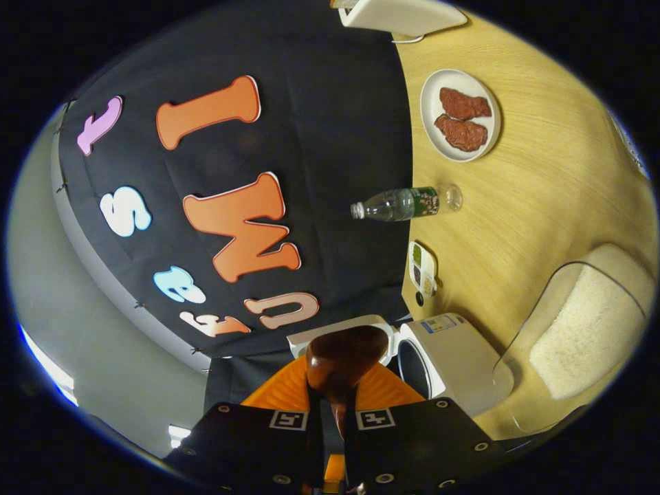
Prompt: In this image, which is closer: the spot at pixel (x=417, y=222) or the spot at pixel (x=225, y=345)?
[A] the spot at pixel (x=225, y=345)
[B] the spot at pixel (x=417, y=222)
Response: B

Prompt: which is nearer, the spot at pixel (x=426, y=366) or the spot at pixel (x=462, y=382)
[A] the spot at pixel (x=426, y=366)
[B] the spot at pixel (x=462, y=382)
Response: B

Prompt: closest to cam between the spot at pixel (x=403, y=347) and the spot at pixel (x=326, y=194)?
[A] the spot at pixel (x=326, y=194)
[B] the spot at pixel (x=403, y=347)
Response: B

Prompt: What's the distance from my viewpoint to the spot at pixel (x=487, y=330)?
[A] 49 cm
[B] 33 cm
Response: B

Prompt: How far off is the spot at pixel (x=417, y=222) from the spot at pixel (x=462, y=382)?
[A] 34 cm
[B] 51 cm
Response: B

